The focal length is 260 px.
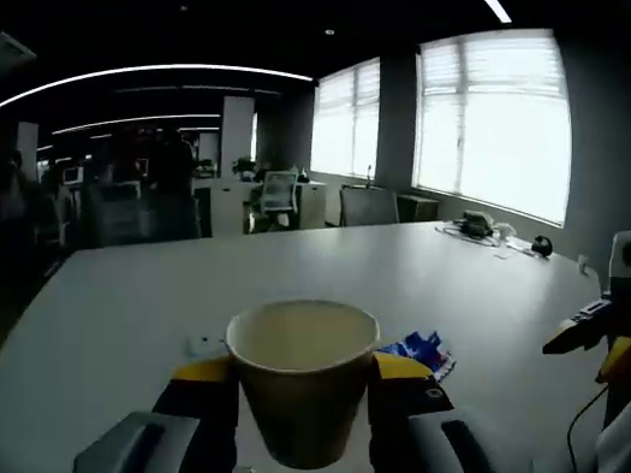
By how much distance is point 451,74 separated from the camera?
6.567ft

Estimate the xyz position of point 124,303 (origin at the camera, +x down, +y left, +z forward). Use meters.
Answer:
(0.141, 0.407, 0.416)

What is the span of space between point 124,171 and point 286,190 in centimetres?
216.9

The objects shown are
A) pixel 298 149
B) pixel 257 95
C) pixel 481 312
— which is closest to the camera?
pixel 481 312

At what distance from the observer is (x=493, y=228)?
1370 millimetres

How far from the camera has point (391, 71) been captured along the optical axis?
263.5cm

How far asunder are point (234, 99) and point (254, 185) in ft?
10.470

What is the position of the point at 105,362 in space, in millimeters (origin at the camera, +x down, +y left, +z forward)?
(195, 326, 256)

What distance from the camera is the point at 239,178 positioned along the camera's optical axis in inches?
137.11

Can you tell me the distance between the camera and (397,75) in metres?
2.571

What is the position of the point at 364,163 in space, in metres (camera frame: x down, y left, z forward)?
(-1.018, -0.688, 3.391)

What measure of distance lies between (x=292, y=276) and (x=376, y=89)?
129.00 inches

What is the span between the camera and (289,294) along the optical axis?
55.2cm

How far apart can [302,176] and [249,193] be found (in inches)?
31.55

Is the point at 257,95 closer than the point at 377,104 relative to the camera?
No

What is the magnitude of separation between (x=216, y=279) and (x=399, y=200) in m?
2.134

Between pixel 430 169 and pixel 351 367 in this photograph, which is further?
pixel 430 169

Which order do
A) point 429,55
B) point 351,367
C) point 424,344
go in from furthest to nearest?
point 429,55 → point 424,344 → point 351,367

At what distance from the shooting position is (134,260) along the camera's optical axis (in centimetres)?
62.7

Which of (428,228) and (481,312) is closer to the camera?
(481,312)

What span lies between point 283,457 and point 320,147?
4.477 metres

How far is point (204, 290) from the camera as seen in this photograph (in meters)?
0.526

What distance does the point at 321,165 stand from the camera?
425.5cm
